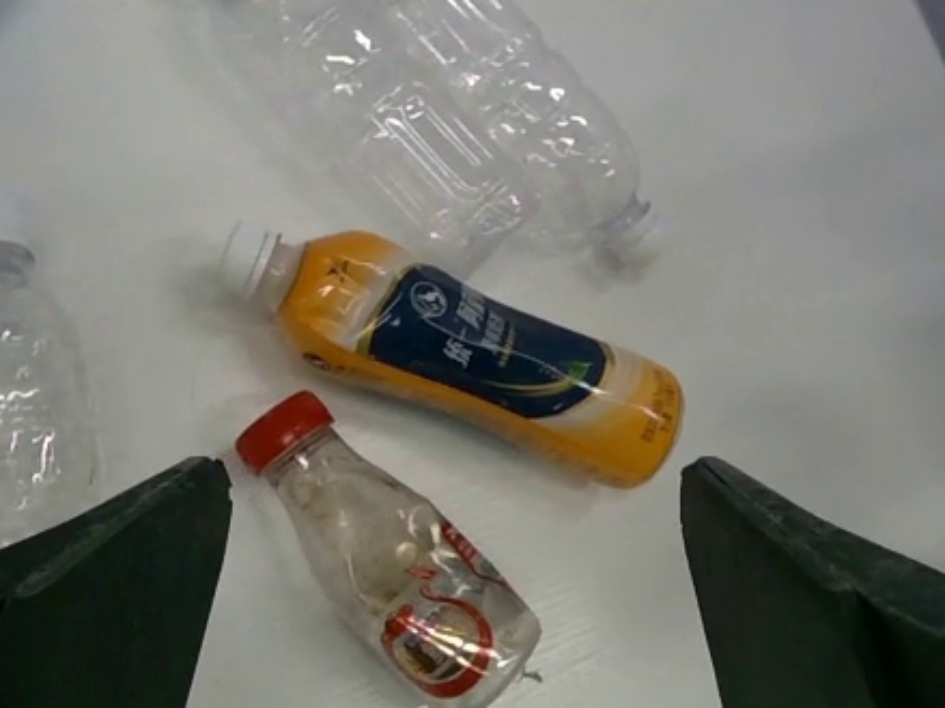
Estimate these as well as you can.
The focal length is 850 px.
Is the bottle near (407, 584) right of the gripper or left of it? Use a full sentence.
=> With respect to the fingers, the bottle near (407, 584) is located on the left.
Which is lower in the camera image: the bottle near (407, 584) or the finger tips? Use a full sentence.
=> The bottle near (407, 584) is lower in the camera image.
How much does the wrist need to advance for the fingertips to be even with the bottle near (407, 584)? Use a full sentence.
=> Along the gripper's pointing direction, the bottle near (407, 584) lies ahead of the fingertips by 6.7 cm.
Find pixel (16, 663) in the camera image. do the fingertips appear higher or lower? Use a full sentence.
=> In the camera image, the fingertips appear higher than pixel (16, 663).
